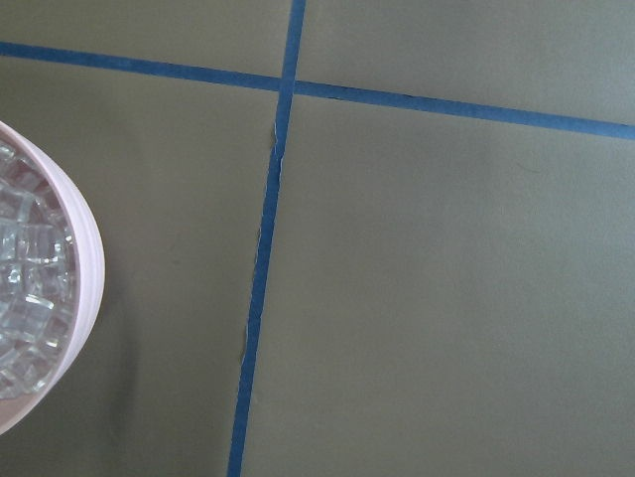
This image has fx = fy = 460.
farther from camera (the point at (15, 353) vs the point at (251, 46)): point at (251, 46)
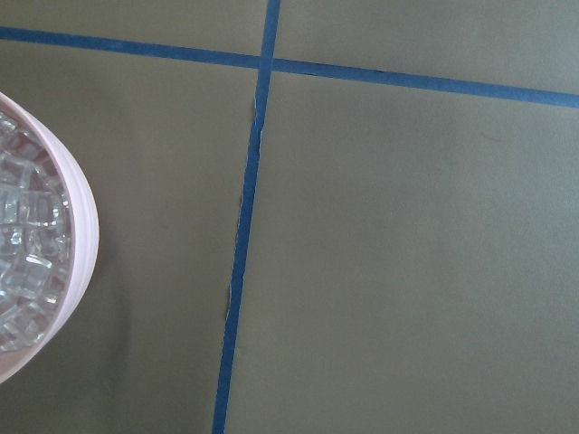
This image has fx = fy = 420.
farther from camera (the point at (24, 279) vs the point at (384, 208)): point at (384, 208)
